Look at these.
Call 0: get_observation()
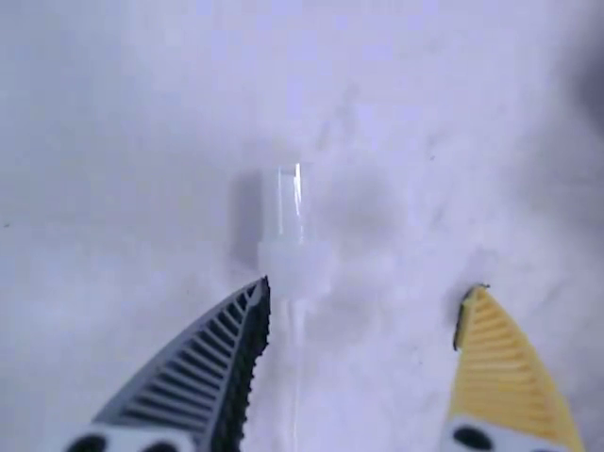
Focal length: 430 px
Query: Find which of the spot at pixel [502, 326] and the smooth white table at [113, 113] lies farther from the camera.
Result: smooth white table at [113, 113]
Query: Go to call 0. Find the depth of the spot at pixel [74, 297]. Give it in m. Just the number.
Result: 0.153
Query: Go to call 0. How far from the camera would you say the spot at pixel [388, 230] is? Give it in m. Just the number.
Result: 0.151
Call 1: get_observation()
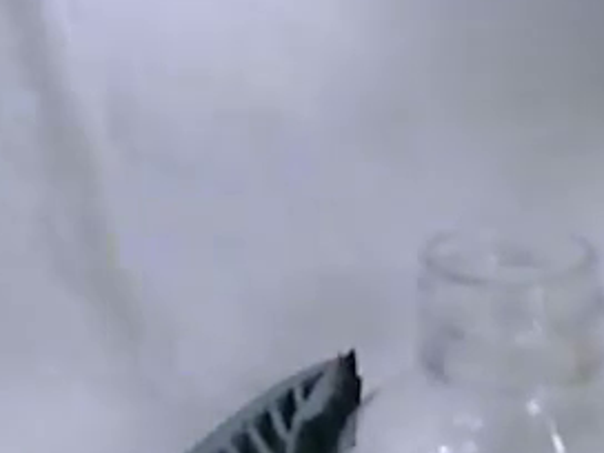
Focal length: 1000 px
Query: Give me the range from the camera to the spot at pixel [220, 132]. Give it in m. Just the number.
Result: 0.139
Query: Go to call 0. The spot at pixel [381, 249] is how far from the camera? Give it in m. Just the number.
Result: 0.151
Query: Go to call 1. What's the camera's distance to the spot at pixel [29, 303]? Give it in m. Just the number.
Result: 0.149
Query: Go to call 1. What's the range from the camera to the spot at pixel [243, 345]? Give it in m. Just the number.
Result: 0.145
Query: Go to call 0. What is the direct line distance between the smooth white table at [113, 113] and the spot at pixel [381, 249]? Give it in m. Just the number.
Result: 0.105
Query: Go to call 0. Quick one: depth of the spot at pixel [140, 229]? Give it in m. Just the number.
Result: 0.151
